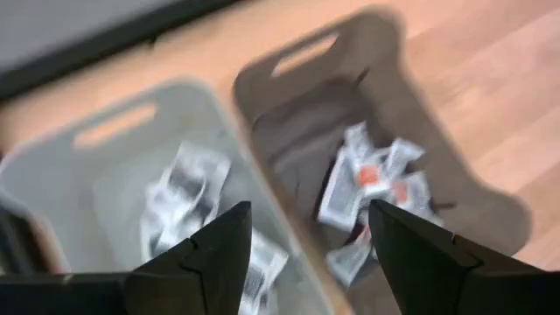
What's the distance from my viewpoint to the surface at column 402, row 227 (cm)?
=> Roughly 8 centimeters from the viewpoint.
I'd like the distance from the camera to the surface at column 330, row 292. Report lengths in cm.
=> I'd estimate 24 centimeters.
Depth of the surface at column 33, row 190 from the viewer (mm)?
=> Close to 187 millimeters.
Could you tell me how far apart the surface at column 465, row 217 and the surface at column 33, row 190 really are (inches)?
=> Around 14 inches, point to point.
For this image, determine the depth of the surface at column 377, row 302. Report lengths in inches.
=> About 10 inches from the camera.
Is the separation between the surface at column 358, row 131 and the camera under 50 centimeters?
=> Yep.
